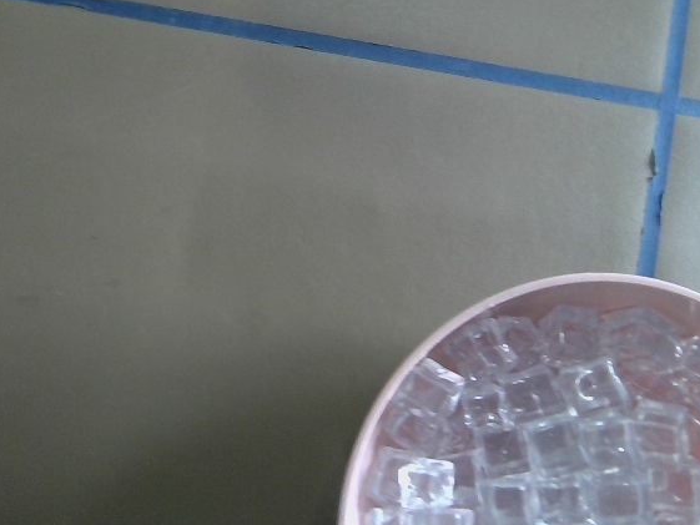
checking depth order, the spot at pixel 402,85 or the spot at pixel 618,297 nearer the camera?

The spot at pixel 618,297

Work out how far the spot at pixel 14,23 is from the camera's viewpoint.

0.324 meters

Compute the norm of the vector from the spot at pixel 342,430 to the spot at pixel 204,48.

0.230 meters

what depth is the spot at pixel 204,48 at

0.328 meters

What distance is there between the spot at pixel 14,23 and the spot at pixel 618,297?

0.351 meters

